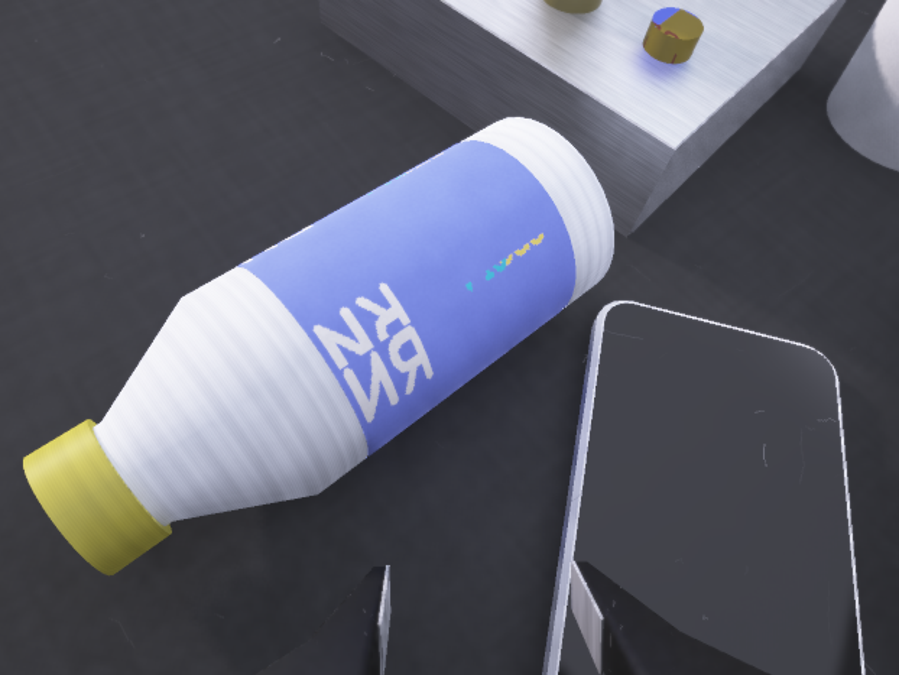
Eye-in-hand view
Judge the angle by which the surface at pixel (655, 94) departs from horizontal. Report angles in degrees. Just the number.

0

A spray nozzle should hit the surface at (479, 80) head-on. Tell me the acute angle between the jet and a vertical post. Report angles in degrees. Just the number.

90

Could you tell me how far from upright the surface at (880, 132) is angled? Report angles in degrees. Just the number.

6

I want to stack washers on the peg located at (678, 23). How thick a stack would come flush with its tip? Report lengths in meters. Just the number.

0.008

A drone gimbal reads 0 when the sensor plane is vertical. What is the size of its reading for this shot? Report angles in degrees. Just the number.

60

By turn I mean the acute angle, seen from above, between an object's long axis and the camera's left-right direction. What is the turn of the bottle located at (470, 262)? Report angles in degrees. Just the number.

41

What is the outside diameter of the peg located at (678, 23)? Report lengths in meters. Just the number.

0.016

